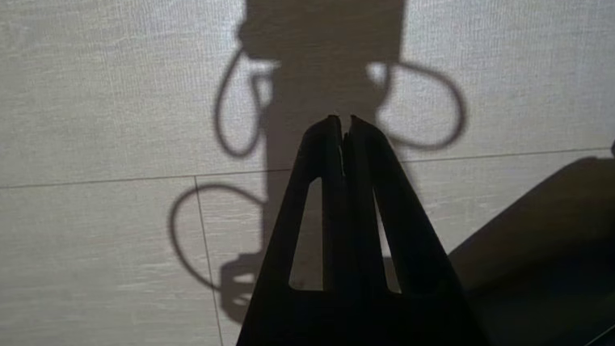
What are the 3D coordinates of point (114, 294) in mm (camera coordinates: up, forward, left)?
(-123, 535, 197)

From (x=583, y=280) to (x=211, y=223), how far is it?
35.5cm

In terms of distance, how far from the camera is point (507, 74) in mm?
450

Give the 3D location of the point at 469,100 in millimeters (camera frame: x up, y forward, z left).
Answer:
(63, 459, -140)

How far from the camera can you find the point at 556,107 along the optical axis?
0.46 metres

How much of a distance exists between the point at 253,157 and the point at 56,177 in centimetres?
18.6

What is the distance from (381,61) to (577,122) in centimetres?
18.3

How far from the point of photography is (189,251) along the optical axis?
0.52 m

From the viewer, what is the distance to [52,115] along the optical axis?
0.46 m

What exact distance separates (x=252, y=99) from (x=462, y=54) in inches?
7.18

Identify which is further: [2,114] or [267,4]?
[2,114]

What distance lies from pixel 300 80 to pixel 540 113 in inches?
8.36

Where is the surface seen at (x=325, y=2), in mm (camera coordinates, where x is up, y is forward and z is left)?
(140, 426, -14)

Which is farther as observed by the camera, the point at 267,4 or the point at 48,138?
the point at 48,138

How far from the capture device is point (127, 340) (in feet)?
1.83

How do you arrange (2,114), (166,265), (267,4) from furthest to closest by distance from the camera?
(166,265) → (2,114) → (267,4)

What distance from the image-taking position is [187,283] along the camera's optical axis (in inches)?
20.82

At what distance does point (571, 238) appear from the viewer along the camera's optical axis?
1.677 ft

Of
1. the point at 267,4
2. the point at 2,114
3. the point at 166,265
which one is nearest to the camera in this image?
the point at 267,4

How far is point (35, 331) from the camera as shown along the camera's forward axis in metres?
0.55

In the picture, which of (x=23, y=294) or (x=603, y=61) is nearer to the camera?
(x=603, y=61)

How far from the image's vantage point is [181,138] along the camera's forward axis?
470 millimetres

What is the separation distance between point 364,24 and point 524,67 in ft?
0.47
